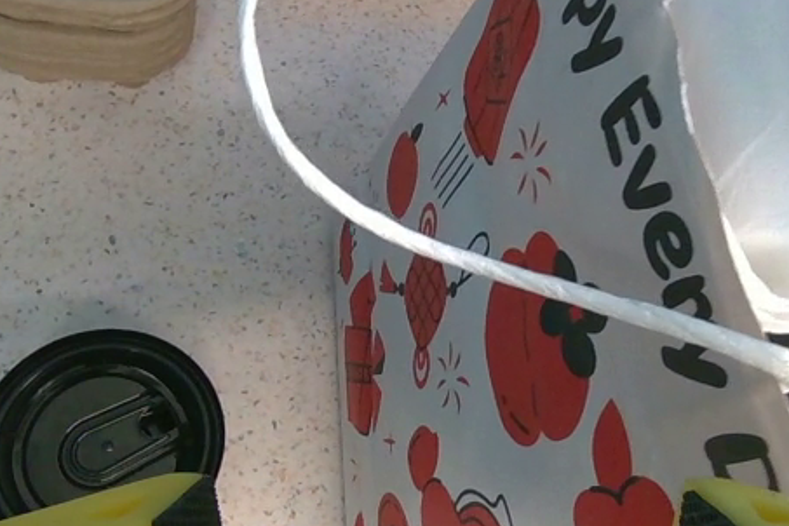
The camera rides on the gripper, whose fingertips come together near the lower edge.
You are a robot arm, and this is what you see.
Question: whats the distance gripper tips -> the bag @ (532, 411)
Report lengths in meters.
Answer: 0.074 m

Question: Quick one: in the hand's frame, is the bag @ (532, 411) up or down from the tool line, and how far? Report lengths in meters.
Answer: down: 0.034 m

